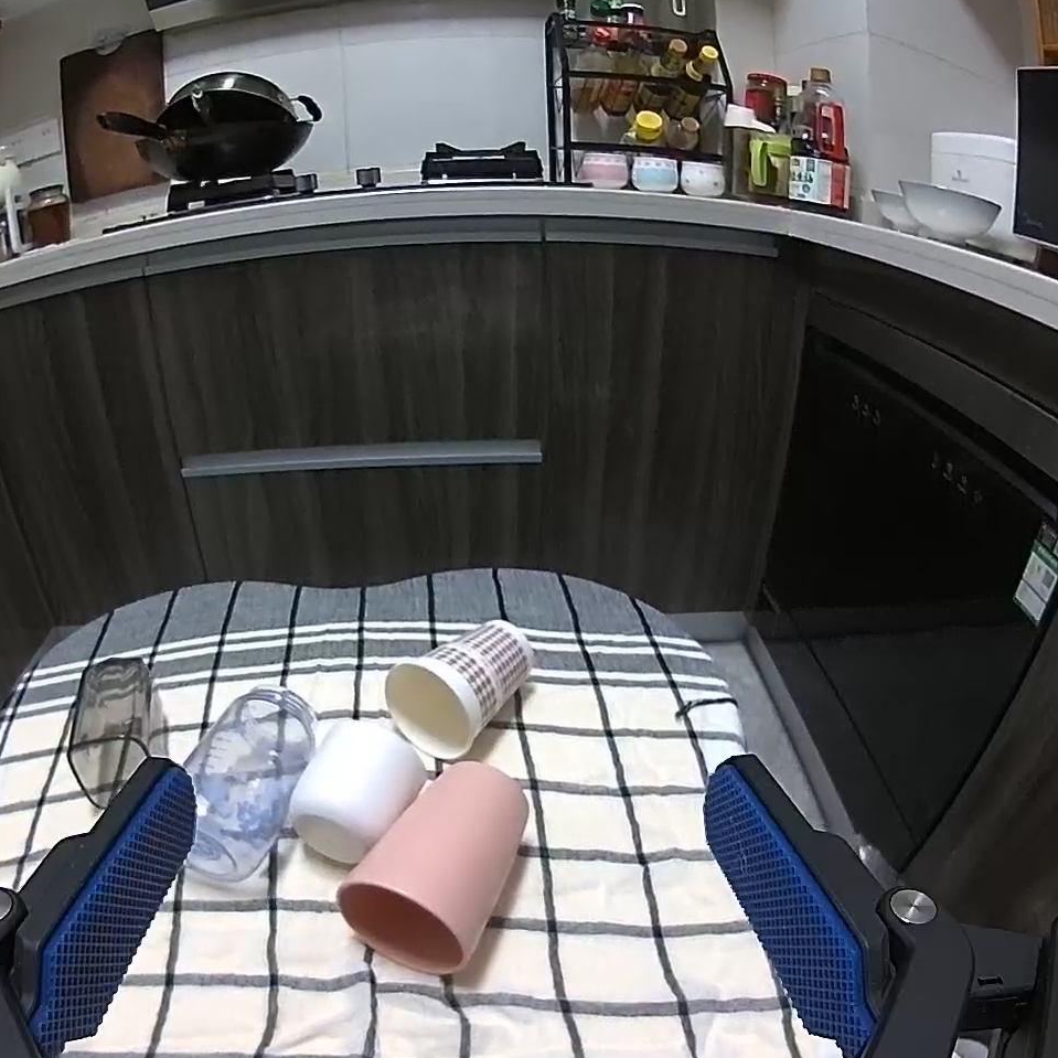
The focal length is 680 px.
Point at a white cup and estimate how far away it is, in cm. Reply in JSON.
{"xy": [362, 776], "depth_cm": 37.0}
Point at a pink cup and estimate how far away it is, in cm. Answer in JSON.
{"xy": [424, 896], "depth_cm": 29.0}
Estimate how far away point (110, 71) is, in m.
1.10
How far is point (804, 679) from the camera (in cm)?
96.4
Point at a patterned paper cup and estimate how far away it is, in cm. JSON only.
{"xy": [441, 696], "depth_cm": 43.6}
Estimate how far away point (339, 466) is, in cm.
106.7
